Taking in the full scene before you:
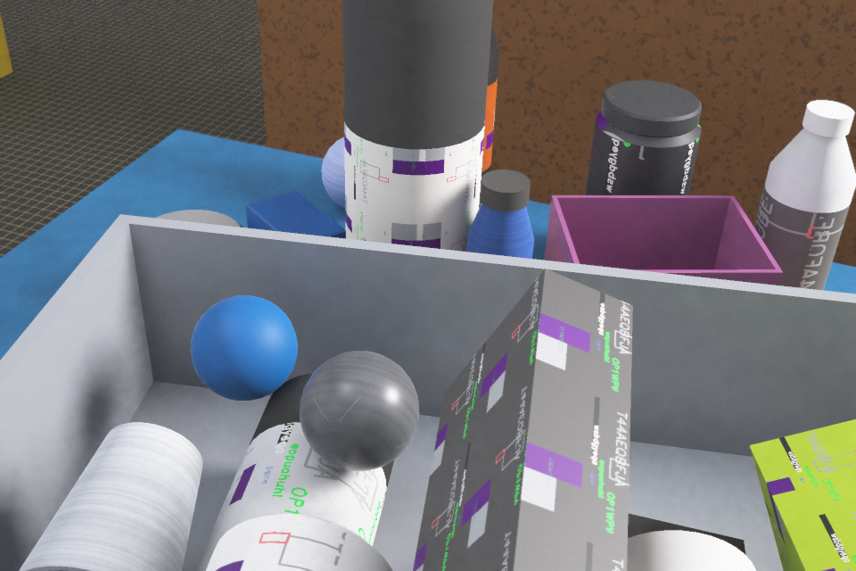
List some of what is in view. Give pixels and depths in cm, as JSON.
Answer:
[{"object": "bottle", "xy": [809, 196], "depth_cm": 66.4}]

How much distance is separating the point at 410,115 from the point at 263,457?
0.703 feet

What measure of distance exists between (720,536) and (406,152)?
0.274m

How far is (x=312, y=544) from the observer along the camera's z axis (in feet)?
1.142

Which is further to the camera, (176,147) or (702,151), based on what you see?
(702,151)

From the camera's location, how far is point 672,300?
546 mm

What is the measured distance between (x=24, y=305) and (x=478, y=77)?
1.206ft

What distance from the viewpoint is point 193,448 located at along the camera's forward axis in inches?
17.94

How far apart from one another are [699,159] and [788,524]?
2.057 feet

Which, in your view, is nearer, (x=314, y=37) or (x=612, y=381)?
(x=612, y=381)

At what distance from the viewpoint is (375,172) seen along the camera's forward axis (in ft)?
1.971

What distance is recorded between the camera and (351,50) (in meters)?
0.573

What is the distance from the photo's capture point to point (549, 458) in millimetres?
318

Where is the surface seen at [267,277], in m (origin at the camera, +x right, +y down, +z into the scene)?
(-0.094, -0.004, 0.579)

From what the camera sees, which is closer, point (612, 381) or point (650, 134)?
point (612, 381)

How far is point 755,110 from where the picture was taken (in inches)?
37.14

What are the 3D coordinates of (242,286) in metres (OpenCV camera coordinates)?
(-0.109, 0.001, 0.585)

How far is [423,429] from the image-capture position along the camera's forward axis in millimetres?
608
